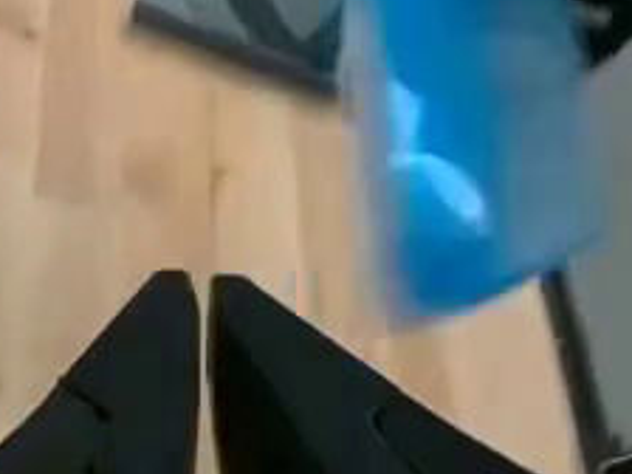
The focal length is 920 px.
What's the camera's distance to the spot at 241,204? 17.9 inches
Find the distance between the spot at 323,77 and the camera. 20.1 inches
Depth of the spot at 554,345 from the viewer? 20.1 inches
I need to know which is nearer the camera, the spot at 49,300 or the spot at 238,201. the spot at 49,300
Does the spot at 509,334 lie beyond 9 inches of the camera? Write 1 for yes and 0 for no. 1
how far away is the spot at 314,427 from the camera in this shot 2.8 inches
